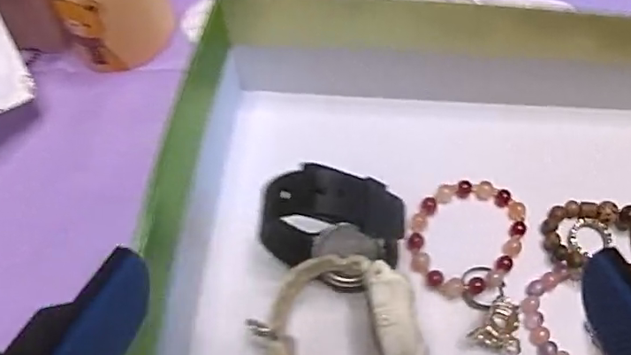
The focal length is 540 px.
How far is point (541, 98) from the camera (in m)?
0.286
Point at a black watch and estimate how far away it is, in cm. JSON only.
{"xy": [361, 212], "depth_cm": 18.9}
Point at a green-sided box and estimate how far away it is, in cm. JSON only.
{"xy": [405, 92], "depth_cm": 28.7}
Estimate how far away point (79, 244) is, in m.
0.236
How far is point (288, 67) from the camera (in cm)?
27.8
